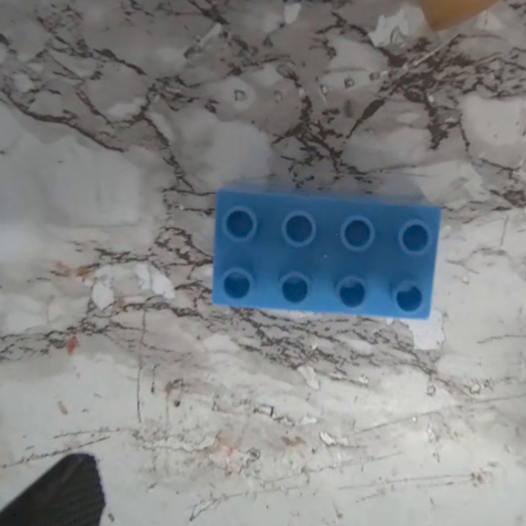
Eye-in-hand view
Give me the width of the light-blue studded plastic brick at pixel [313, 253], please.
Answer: roughly 3.3 cm
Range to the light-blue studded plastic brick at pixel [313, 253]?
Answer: roughly 13.9 cm
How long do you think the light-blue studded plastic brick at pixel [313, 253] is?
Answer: roughly 6.3 cm
